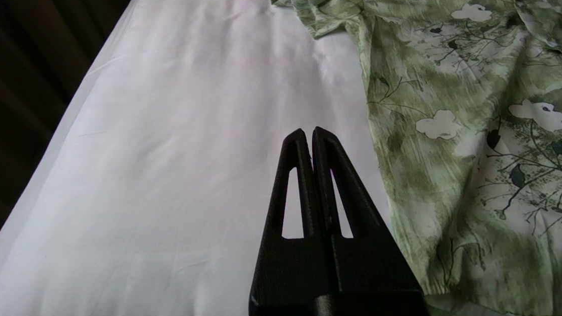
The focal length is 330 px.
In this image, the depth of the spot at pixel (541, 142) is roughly 32.0 centimetres.
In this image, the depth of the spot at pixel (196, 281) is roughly 28.4 centimetres.
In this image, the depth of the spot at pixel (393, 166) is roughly 30.5 centimetres.
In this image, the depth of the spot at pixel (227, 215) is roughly 31.4 centimetres.
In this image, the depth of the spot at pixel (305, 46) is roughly 46.7 centimetres.
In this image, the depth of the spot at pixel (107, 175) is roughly 35.1 centimetres.
